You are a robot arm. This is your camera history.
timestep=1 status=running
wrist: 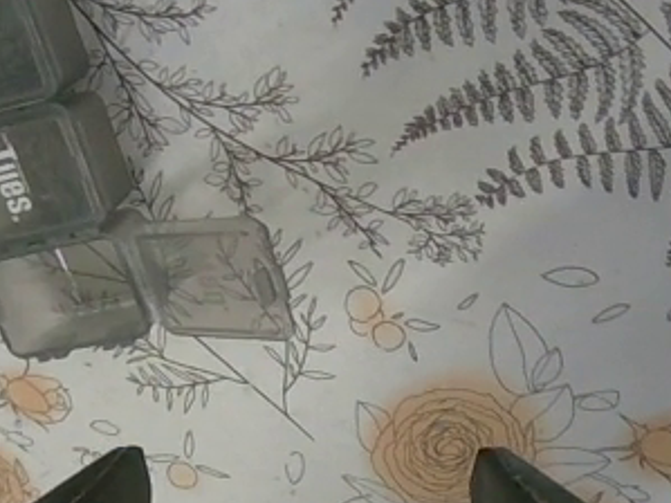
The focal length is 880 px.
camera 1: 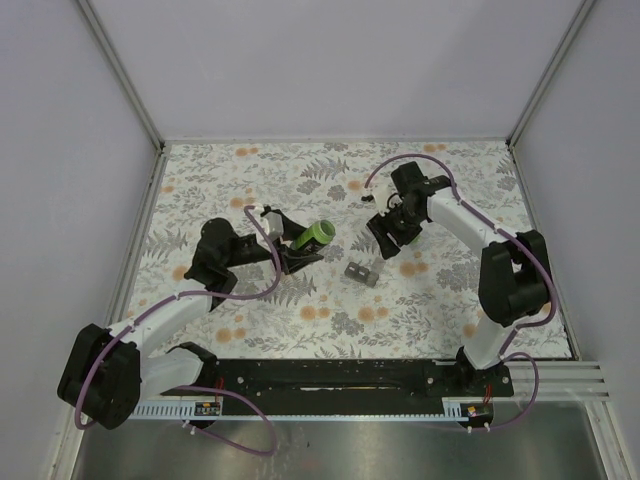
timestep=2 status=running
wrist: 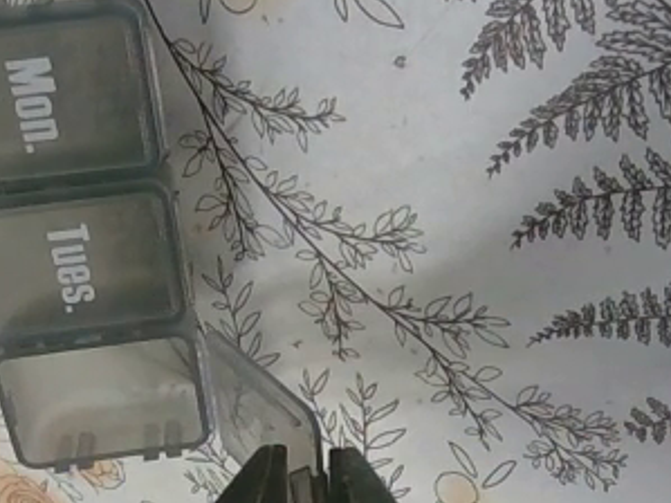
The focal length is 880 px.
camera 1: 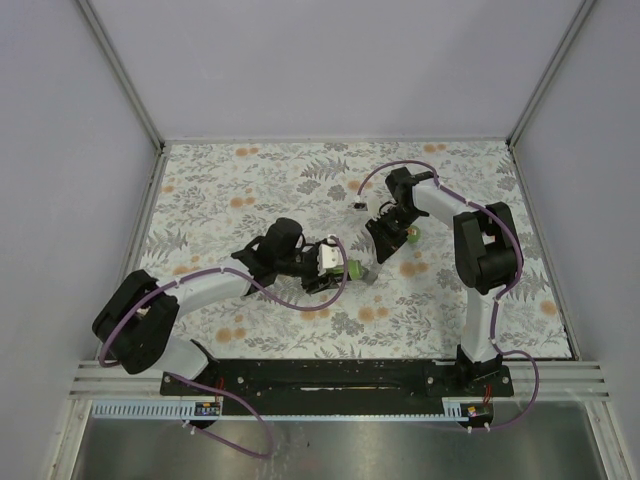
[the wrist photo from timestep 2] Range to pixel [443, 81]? approx. 14.1 cm
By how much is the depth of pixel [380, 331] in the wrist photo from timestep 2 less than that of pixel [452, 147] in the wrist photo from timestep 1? 3.5 cm
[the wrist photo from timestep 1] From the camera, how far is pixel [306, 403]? approx. 23.1 cm
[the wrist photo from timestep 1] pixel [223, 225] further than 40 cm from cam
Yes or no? no
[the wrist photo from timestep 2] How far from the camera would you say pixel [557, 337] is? approx. 15.0 cm
